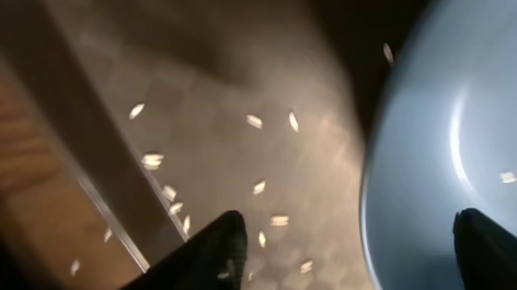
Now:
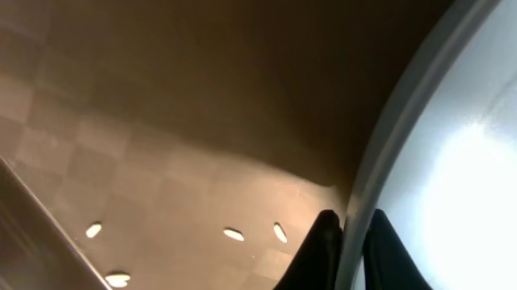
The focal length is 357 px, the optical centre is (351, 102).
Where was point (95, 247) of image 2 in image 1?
[136, 129]
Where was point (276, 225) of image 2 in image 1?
[291, 116]
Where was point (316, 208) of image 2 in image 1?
[325, 101]
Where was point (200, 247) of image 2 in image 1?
[225, 134]
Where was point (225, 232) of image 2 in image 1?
[247, 120]
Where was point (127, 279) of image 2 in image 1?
[161, 158]
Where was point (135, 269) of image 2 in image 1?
[168, 153]
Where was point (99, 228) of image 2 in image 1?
[141, 108]
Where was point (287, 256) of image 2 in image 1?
[298, 147]
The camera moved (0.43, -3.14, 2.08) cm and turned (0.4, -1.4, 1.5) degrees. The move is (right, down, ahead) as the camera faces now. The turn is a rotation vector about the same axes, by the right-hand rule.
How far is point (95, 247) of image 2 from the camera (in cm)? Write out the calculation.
Match in image 1: (136, 129)
Lens distortion: small
Without the rotation = (136, 129) rotated by (-0.4, 1.4, -1.5) degrees = (148, 137)
Parallax in y = 137 - 247 = -110 px
Pixels from centre = 137 - 102 = 35 px
Depth = (focal length * move down - pixels from centre * move ahead) / parallax = (357 * (-3.14) - 35 * 2.08) / (-110) = (-1120.98 - 72.8) / (-110) = -1193.78 / (-110) = 10.9 cm
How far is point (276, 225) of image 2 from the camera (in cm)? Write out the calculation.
Match in image 1: (291, 116)
Lens distortion: small
Without the rotation = (291, 116) rotated by (-0.4, 1.4, -1.5) degrees = (300, 120)
Parallax in y = 120 - 225 = -105 px
Pixels from centre = 120 - 102 = 18 px
Depth = (focal length * move down - pixels from centre * move ahead) / parallax = (357 * (-3.14) - 18 * 2.08) / (-105) = (-1120.98 - 37.44) / (-105) = -1158.42 / (-105) = 11.0 cm
